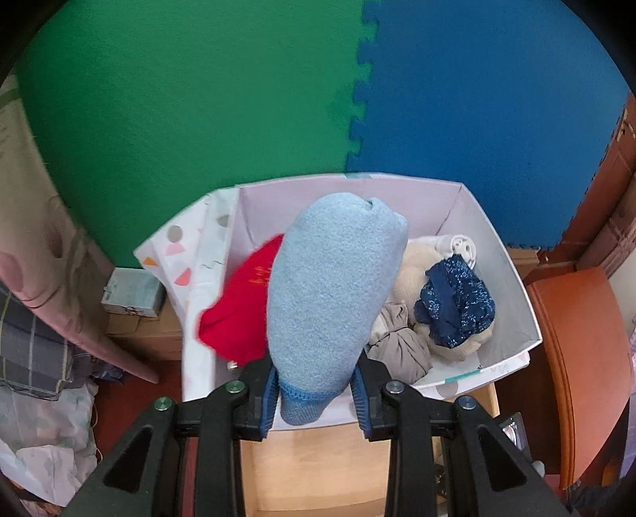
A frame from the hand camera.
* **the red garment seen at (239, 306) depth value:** 14.9 centimeters
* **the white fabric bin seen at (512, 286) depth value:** 21.5 centimeters
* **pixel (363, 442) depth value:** 31.9 centimeters
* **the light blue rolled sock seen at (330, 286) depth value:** 7.5 centimeters
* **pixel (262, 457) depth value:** 30.1 centimeters
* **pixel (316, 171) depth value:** 41.6 centimeters
